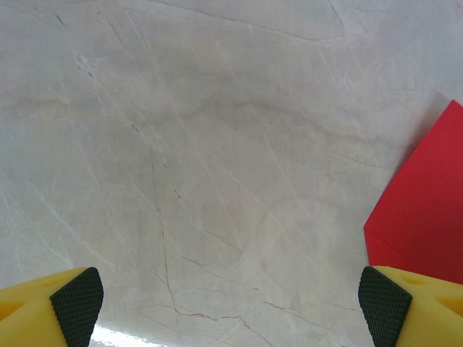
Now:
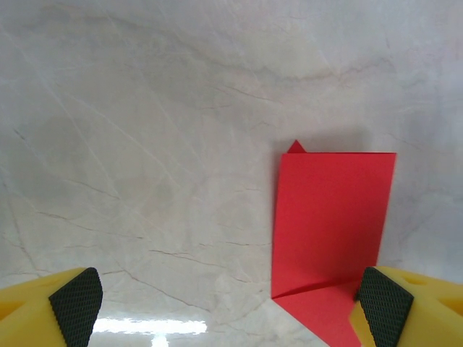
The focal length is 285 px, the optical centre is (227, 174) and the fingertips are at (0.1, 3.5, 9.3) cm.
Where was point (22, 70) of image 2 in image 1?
[186, 145]
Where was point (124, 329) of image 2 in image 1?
out of view
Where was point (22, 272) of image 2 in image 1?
[164, 305]
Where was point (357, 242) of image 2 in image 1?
out of view
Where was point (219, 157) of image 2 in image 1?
[331, 221]
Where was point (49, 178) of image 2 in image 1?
[192, 229]
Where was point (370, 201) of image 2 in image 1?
out of view
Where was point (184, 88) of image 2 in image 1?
[303, 157]
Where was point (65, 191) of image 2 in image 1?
[202, 241]
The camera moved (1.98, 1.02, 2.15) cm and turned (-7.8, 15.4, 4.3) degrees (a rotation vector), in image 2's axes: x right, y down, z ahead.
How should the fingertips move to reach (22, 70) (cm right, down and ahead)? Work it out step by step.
Match in image 1: (186, 145)
Lens distortion: small
Corrected for the turn = (186, 145) rotated by (7.8, -15.4, -4.3) degrees = (96, 107)
Parallax in x = 96 − 22 = 74 px
Pixels from centre = 96 − 227 = -131 px
Depth = (focal length × move right − pixels from centre × move ahead) ÷ parallax = (285 × 1.98 − (-131) × 2.15) ÷ 74 = (564.3 − (-281.65)) ÷ 74 = 845.95 ÷ 74 = 11.4 cm
Right of the camera = (x − centre x) × depth ÷ focal length = (22 − 227) × 11.4 ÷ 285 = -8.2 cm
Down from the camera = (y − centre y) × depth ÷ focal length = (70 − 174) × 11.4 ÷ 285 = -4.2 cm
Offset = (right, down, depth) − fingertips = (-8.2, -4.2, 11.4) − (0.1, 3.5, 9.3) = (-8.3, -7.7, 2.1) cm
Between the fingers? no
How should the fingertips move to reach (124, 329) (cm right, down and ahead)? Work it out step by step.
Match in image 1: out of view, so can't triangulate
Estimated depth ≈ 14.3 cm
Right of the camera = (x − centre x) × depth ÷ focal length = (124 − 227) × 14.3 ÷ 285 = -5.2 cm
Down from the camera = (y − centre y) × depth ÷ focal length = (329 − 174) × 14.3 ÷ 285 = 7.8 cm
Offset = (right, down, depth) − fingertips = (-5.2, 7.8, 14.3) − (0.1, 3.5, 9.3) = (-5.3, 4.3, 5.0) cm
Between the fingers? no
